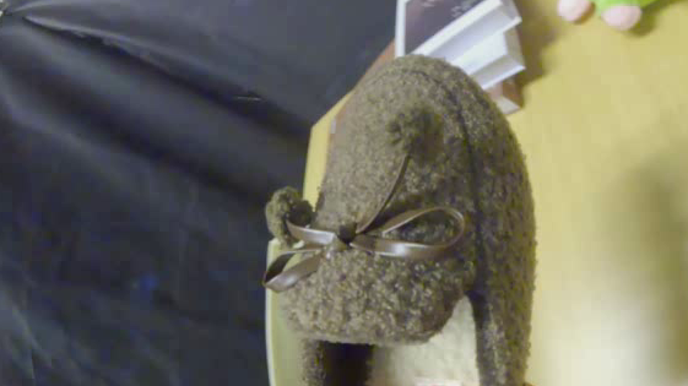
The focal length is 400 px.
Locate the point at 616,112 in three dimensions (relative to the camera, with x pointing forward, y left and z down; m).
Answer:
(0.323, -0.256, -0.102)

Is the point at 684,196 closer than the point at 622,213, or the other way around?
the point at 684,196

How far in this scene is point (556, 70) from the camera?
41.1 cm

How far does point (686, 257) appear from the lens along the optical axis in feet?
0.726

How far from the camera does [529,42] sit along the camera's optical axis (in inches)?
18.47

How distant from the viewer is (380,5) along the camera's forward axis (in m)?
0.829

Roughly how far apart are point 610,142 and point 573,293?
17.3cm

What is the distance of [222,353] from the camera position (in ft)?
2.623

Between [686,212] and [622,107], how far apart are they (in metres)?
0.146

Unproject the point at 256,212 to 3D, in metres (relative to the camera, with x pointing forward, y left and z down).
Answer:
(1.001, 0.223, 0.049)

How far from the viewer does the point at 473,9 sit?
40.7 centimetres

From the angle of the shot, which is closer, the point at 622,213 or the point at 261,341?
the point at 622,213

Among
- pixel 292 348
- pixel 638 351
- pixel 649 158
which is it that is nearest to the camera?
pixel 638 351

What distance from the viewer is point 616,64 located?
33.9 centimetres

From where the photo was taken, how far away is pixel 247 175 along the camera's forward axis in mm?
1028

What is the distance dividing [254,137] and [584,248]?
3.027 feet

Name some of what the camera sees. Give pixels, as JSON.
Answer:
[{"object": "fuzzy dark-brown slipper shoe", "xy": [423, 210]}]

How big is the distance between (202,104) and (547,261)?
0.958 metres
